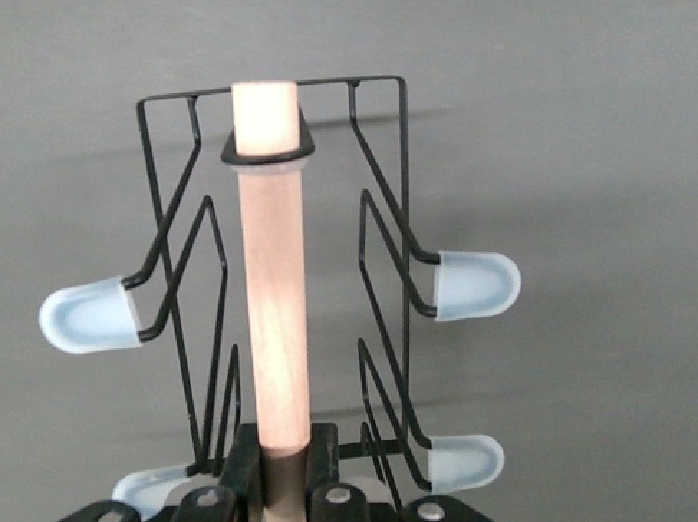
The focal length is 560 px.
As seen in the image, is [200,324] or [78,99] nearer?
[78,99]

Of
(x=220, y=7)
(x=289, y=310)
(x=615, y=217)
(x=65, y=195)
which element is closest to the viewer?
(x=289, y=310)

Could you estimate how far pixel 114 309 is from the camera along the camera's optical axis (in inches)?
7.16

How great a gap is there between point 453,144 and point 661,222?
0.561 ft

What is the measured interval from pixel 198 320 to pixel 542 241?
0.879 feet

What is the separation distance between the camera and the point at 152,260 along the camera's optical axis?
0.33 metres

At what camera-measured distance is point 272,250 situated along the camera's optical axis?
0.13 meters

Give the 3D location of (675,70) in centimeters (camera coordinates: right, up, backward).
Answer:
(22.8, 13.3, -40.0)

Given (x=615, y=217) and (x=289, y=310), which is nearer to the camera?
(x=289, y=310)

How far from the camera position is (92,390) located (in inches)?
17.11

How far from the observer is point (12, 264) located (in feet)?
1.33

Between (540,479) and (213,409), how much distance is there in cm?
28.3

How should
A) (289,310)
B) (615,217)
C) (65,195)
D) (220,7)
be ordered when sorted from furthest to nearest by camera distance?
(615,217) > (65,195) > (220,7) > (289,310)

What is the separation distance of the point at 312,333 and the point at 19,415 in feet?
0.82

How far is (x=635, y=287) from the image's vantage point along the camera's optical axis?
438 mm

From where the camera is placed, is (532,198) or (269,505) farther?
(532,198)

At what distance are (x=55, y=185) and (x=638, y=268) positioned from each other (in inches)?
17.35

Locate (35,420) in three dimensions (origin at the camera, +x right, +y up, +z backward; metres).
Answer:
(-0.257, -0.131, -0.439)

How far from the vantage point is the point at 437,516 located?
109mm

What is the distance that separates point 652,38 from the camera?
1.290 ft

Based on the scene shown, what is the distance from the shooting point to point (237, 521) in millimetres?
118

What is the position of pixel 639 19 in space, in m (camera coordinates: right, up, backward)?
(0.198, 0.165, -0.390)

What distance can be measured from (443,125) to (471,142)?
0.02m
